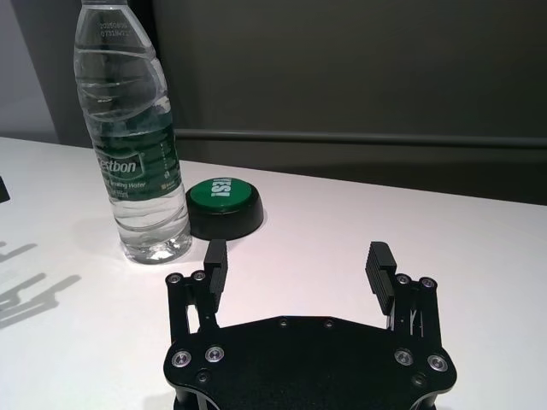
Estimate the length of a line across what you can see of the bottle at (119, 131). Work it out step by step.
Physical span ≈ 6.1 cm
Endpoints: (89, 137), (172, 123)
Span in pixels = √((172 − 89)² + (137 − 123)²) = 84 px
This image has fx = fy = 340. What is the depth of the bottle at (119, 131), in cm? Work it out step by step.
Depth = focal length × physical span ÷ span in pixels = 340 × 6.1 ÷ 84 = 24.7 cm
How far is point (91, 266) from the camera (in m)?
0.307
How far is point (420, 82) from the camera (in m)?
0.820
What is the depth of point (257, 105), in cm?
91.8
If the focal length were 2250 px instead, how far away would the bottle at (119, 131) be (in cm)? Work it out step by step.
Depth = focal length × physical span ÷ span in pixels = 2250 × 6.1 ÷ 84 = 163.4 cm
